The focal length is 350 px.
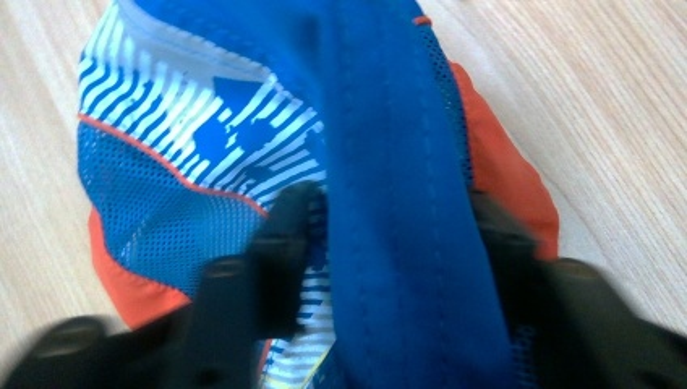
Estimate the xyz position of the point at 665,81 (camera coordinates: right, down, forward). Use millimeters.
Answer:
(131, -46, 143)

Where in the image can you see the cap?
(243, 153)

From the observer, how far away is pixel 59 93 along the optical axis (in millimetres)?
165

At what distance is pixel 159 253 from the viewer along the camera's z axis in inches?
4.83

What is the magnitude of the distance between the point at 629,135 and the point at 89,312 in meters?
0.244

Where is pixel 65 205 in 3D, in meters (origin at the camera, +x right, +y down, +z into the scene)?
(-0.129, 0.005, 0.162)

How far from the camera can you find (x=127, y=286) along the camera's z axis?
0.133 m

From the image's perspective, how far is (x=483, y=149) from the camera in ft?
0.388

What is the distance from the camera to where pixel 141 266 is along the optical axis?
0.414 feet

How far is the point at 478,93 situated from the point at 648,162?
0.240ft

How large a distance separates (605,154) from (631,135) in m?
0.013

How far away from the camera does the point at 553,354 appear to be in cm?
6.4

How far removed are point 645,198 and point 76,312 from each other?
0.249m

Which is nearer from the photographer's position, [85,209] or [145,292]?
[145,292]

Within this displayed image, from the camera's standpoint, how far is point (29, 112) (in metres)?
0.166

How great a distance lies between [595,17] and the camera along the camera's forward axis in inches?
5.76

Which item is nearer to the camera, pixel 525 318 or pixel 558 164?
pixel 525 318

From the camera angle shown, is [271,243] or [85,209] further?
[85,209]
